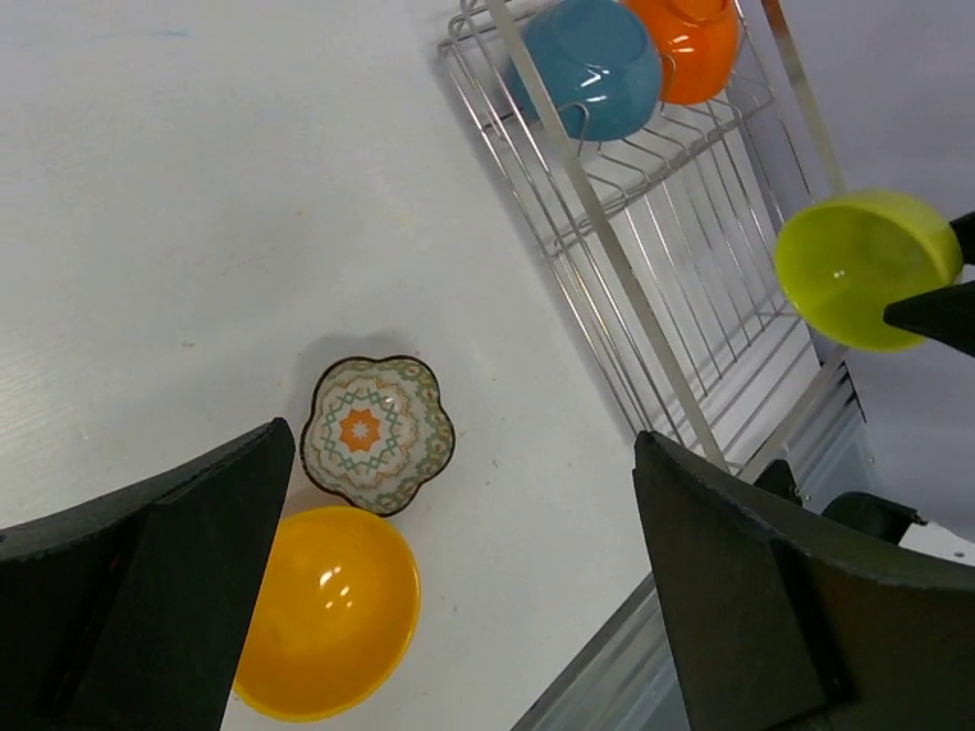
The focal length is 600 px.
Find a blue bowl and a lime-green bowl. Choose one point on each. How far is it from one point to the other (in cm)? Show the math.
Blue bowl: pixel (594, 54), depth ~ 39.8 cm
Lime-green bowl: pixel (869, 250), depth ~ 38.7 cm
Difference across the image ~ 22.3 cm
Depth difference = 39.8 - 38.7 = 1.1 cm
Total distance = sqrt(difference across the image**2 + depth difference**2) = sqrt(22.3**2 + 1.1**2) = 22.3 cm
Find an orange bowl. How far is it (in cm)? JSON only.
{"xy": [692, 31], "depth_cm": 45.3}
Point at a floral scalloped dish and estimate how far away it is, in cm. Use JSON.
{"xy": [377, 437], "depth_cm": 39.2}
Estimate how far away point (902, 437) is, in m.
0.752
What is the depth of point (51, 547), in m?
0.072
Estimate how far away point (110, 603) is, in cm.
7.9
